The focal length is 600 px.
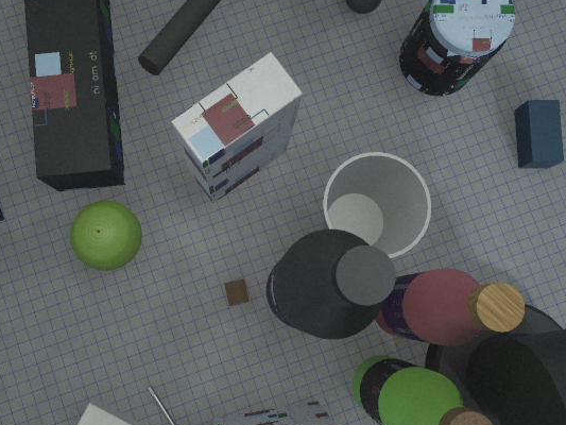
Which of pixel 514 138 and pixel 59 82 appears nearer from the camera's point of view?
pixel 59 82

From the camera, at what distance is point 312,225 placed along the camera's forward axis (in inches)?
23.95

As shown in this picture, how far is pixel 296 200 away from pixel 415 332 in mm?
195

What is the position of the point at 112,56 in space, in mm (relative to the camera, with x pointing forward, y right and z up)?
(606, -173, 158)

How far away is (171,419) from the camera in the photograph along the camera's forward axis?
0.562 meters

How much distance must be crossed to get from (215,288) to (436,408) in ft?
0.869

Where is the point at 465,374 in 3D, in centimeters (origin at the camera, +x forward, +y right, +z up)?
(56.1, 17.0, -15.1)

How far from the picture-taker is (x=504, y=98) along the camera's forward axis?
0.643 meters

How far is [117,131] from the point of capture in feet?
1.927

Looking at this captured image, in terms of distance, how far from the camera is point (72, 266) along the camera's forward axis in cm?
58.6

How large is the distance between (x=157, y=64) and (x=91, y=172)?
0.117m

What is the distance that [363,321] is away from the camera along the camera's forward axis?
39.7 centimetres

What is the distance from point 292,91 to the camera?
44.8 cm

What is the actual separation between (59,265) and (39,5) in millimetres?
246

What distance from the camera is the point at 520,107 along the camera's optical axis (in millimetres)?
627

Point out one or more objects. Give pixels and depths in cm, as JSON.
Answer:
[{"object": "bottle", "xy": [322, 284], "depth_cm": 35.0}, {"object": "block", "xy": [538, 134], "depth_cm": 60.7}, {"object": "box", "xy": [239, 126], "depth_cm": 44.1}]
